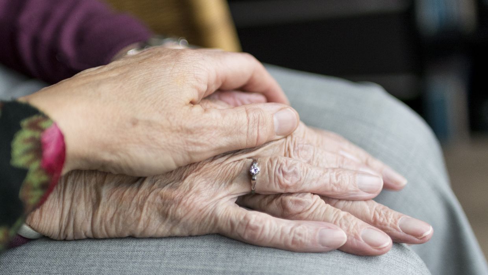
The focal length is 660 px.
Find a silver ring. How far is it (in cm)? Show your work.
Pixel: (254, 174)
Endpoints: (252, 193), (255, 158)
Apparent size = sqrt((255 - 252)^2 + (193 - 158)^2) = 35 px
Real size: about 1.7 cm
Depth = focal length * real size / apparent size = 660 * 1.7 / 35 = 32.1 cm
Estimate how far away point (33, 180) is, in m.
0.275
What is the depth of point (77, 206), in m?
0.321
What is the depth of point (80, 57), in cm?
40.8
